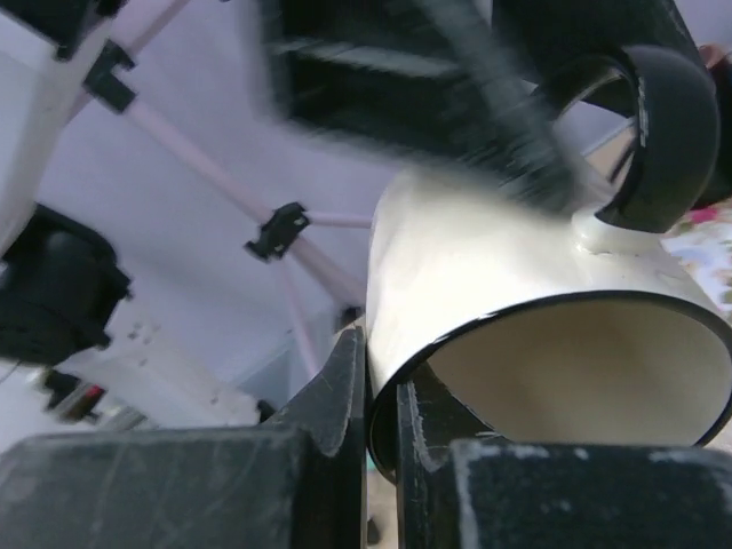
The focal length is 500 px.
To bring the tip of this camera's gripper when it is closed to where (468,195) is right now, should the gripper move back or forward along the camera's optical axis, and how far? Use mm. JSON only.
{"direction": "back", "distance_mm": 19}

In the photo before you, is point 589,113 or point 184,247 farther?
point 184,247

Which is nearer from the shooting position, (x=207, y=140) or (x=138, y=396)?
(x=138, y=396)

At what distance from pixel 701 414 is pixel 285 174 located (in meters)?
0.585

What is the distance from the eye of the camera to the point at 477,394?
16.2cm

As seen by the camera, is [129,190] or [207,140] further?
[129,190]

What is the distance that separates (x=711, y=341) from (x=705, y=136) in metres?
0.051

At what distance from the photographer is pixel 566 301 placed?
0.094 m

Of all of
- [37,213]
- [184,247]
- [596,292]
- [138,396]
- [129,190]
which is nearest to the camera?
[596,292]

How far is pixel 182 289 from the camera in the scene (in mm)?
757

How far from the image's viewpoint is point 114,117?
589 mm

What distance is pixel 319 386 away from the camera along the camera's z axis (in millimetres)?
100

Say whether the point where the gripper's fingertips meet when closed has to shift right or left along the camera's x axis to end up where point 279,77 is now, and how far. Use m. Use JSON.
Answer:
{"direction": "left", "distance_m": 0.027}

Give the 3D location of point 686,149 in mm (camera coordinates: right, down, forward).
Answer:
(57, -22, 86)

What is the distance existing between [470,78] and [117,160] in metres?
0.619

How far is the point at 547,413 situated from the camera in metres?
0.159

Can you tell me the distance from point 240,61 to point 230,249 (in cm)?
26.7

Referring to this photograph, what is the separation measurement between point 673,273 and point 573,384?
0.065 m

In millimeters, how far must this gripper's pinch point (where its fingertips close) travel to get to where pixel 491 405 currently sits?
43

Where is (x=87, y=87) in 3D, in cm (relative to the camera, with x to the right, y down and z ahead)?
(-22.2, -14.9, 40.6)

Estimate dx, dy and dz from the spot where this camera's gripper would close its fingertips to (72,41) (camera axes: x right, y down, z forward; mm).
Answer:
(-126, -125, 63)

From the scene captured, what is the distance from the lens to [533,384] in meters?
0.162

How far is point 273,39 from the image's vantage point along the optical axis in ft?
0.410

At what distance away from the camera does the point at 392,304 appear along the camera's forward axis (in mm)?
119

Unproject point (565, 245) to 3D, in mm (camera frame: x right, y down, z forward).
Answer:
(42, -6, 104)

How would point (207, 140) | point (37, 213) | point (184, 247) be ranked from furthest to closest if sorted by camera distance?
1. point (184, 247)
2. point (207, 140)
3. point (37, 213)

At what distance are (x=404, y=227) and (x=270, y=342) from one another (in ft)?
2.420
